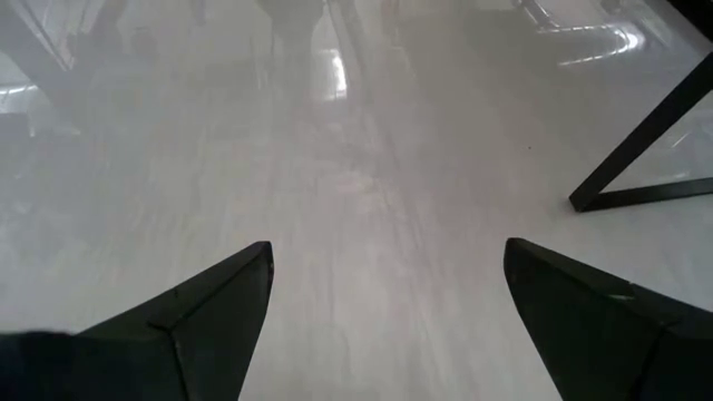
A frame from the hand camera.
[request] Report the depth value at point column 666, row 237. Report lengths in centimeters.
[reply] The depth is 20.8 cm.
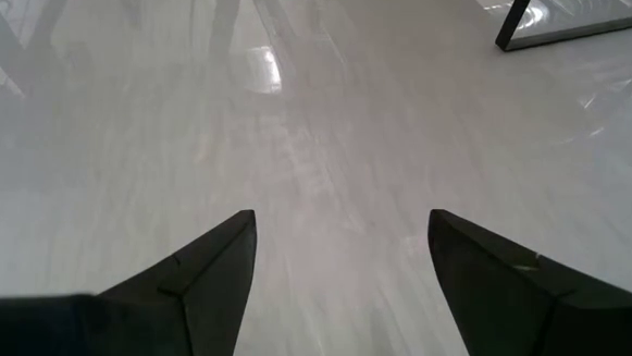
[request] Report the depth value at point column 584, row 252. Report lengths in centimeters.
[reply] The depth is 16.8 cm.
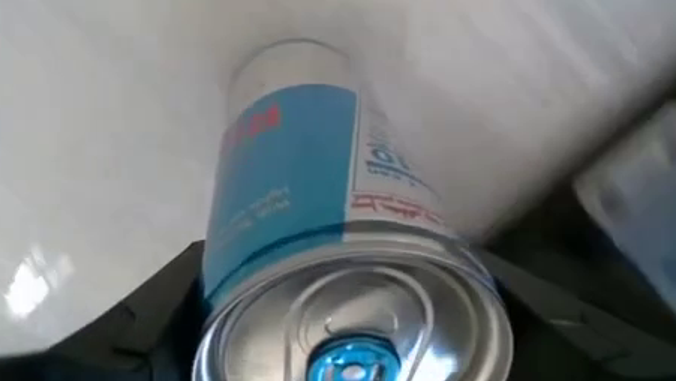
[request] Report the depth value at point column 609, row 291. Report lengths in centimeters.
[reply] The depth is 17.4 cm.
